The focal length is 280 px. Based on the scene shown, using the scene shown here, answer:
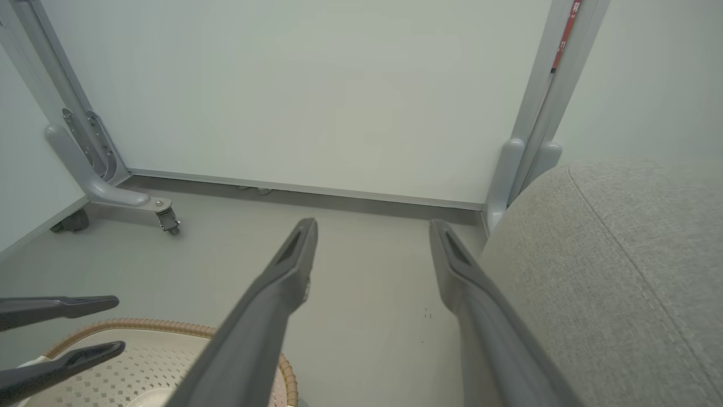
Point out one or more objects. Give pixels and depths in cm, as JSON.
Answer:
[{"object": "seat", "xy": [627, 255], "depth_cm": 17.4}]

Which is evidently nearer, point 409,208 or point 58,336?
point 58,336

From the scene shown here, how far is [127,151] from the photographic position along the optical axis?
71.3 centimetres

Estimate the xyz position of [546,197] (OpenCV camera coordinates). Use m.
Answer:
(0.176, -0.006, 0.263)

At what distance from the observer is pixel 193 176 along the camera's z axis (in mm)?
727

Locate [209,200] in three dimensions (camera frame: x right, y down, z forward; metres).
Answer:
(-0.416, -0.007, 0.766)

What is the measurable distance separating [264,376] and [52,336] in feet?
2.207

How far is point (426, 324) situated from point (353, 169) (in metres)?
0.345

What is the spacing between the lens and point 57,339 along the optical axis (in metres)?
0.452

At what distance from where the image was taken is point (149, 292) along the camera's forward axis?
1.739ft

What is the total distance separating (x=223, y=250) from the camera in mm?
617

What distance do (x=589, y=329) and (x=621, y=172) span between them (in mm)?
148

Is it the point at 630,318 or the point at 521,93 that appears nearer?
the point at 630,318

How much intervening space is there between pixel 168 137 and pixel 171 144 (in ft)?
0.053

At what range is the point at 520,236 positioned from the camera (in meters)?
0.274

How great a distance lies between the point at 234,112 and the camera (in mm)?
596

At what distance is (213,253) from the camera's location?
61.2cm

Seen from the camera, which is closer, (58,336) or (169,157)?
(58,336)
